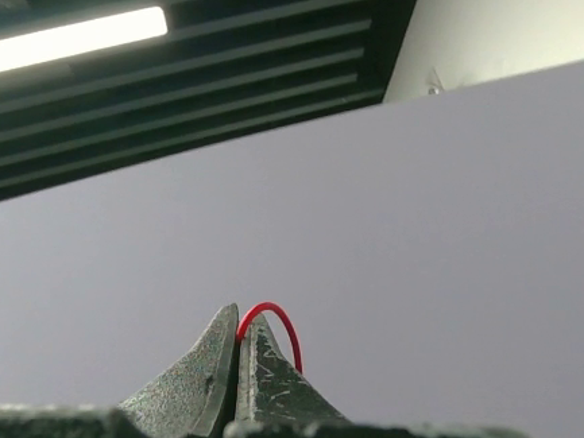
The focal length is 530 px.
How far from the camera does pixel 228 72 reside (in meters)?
2.016

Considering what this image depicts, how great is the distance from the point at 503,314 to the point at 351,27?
1.532 m

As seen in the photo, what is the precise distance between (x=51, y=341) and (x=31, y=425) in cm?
73.8

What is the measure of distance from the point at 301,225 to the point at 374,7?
4.980ft

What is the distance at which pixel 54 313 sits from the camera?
2.286ft

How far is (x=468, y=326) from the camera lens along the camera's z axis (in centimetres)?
72.4

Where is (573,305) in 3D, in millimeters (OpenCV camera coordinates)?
(393, 121, 744)

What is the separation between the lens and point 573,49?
1.303 metres

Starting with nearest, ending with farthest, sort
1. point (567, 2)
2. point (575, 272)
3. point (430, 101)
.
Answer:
point (575, 272), point (430, 101), point (567, 2)

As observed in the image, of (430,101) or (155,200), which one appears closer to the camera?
(155,200)

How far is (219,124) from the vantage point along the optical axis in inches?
89.85

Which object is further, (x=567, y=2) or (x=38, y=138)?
(x=38, y=138)

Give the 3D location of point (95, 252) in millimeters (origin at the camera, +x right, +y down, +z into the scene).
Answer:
(-276, 47, 725)

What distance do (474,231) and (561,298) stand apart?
0.151m

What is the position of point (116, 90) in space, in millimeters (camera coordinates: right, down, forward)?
(-642, -466, 1936)

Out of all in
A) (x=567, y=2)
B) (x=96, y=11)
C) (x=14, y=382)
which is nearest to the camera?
(x=14, y=382)

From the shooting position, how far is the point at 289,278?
0.730m

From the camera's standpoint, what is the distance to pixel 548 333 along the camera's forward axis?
2.393 feet

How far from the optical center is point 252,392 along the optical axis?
8.5 cm

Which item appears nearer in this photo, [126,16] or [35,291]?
[35,291]

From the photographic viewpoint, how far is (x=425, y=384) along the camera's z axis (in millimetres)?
697

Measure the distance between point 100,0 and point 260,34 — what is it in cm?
57.3

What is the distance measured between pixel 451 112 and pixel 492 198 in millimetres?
148
